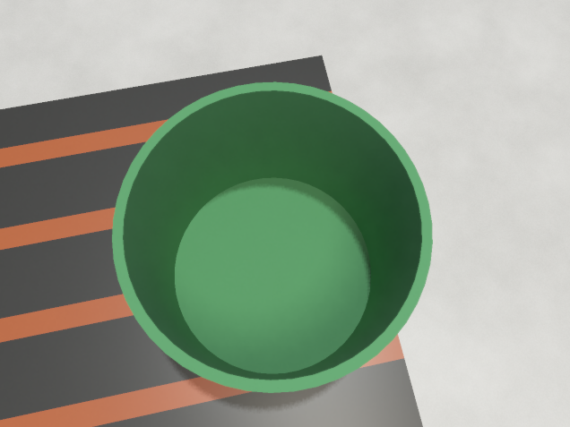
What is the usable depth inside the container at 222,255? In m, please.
0.105 meters

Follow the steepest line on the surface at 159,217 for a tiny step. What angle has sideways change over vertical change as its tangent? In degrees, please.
1°

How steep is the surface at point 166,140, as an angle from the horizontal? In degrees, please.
88°

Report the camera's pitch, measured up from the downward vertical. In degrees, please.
17°

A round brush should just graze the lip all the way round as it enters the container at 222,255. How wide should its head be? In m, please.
0.119 meters

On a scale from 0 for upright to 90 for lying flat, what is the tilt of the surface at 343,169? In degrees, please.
1°

